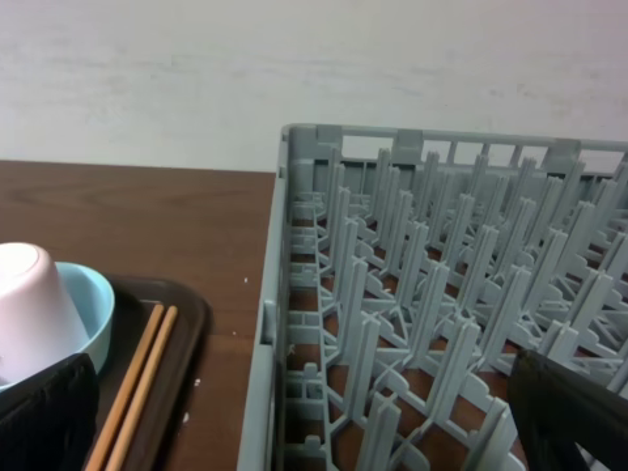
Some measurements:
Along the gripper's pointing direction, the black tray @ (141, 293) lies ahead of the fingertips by 23.9 centimetres.
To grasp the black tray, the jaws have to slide left.
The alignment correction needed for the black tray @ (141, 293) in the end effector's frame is 13.2 centimetres left and 12.8 centimetres down.
